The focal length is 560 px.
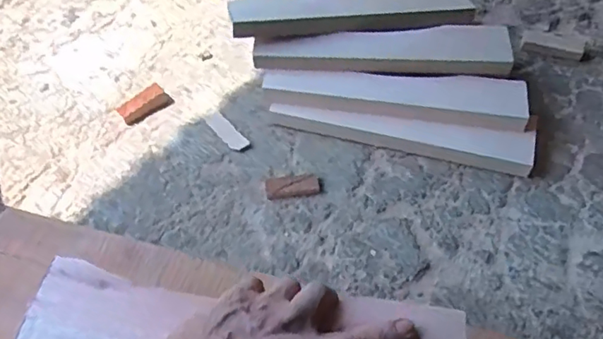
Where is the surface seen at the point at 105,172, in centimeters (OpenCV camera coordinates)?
(-24.3, 0.4, 70.1)

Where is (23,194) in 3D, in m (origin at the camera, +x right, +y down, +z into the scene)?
(-0.338, 0.031, 0.687)

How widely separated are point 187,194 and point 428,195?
288 millimetres

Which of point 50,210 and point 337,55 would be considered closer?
point 50,210

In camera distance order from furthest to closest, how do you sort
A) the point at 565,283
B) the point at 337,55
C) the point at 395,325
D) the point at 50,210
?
the point at 337,55 > the point at 50,210 > the point at 565,283 > the point at 395,325

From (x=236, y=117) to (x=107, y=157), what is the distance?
171 mm

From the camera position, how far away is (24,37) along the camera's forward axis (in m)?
0.862

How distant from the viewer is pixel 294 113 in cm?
72.7

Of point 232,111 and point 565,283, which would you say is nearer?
point 565,283

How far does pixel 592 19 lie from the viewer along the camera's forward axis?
2.814 ft

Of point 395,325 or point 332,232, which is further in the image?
point 332,232

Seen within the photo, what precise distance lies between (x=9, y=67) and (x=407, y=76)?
569mm

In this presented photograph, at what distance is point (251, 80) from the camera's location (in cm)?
78.8

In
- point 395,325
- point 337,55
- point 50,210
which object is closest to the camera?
point 395,325

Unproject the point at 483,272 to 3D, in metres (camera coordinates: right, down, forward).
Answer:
(0.195, 0.111, 0.604)

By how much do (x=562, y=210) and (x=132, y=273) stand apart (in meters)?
0.480

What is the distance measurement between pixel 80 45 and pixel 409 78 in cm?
49.3

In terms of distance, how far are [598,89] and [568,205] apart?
21.2 centimetres

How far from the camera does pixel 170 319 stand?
41.4 centimetres

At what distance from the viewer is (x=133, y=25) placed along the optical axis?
0.875m

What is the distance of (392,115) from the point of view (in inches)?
28.74

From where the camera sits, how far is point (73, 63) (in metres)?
0.825

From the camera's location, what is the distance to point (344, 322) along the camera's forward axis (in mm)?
419
